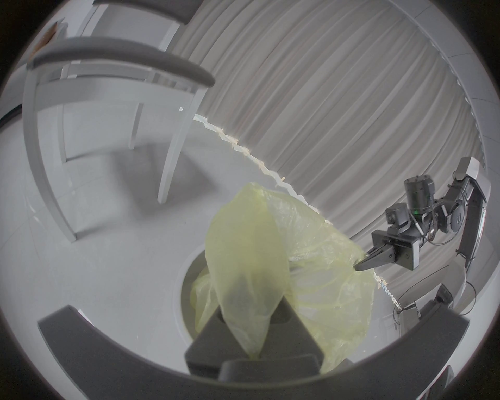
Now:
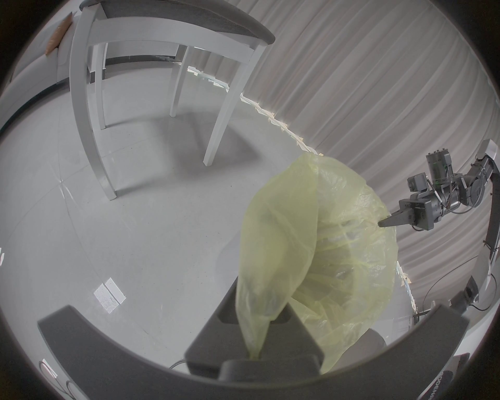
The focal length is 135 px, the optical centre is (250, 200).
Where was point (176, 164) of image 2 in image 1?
[131, 203]
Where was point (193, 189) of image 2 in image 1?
[147, 229]
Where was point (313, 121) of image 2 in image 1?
[274, 146]
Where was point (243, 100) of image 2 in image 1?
[207, 126]
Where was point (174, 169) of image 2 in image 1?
[129, 209]
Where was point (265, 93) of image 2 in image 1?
[228, 119]
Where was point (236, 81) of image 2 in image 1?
[180, 124]
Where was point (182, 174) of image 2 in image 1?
[137, 214]
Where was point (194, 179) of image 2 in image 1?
[148, 219]
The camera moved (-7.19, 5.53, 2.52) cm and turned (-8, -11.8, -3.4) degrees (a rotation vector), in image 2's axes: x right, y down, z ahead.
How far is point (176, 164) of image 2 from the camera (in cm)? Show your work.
Match in image 1: (131, 203)
Lens distortion: too large to triangulate
Estimated depth ~ 42.4 cm
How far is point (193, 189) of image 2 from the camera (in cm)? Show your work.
Match in image 1: (147, 229)
Lens distortion: too large to triangulate
Estimated depth ~ 40.8 cm
